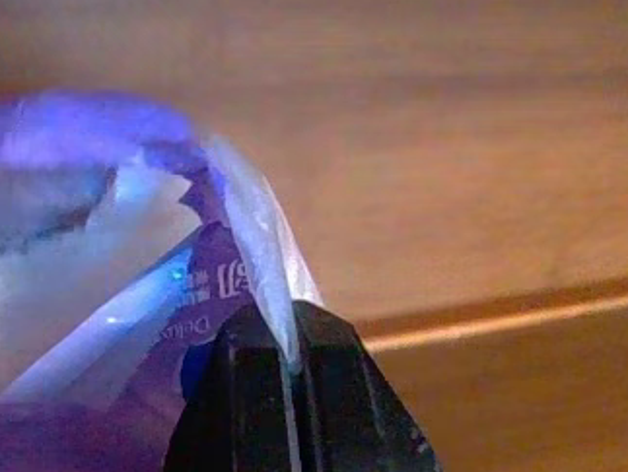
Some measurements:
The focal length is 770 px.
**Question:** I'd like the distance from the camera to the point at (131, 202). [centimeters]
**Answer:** 12.9 centimeters

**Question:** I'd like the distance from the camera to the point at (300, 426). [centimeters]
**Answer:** 8.2 centimeters

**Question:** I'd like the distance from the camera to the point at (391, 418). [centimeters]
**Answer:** 8.3 centimeters

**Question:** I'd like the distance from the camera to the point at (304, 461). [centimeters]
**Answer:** 7.9 centimeters

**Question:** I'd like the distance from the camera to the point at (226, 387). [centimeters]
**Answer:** 8.3 centimeters

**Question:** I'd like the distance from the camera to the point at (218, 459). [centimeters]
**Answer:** 7.5 centimeters

